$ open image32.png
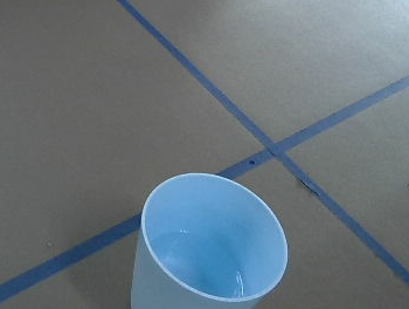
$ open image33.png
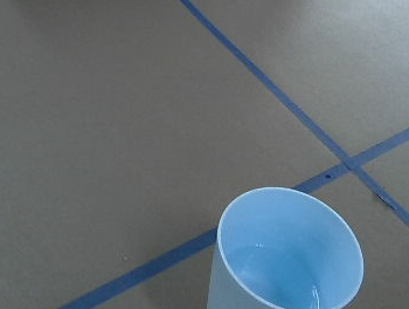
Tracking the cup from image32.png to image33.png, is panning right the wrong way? no
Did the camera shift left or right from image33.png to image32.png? right
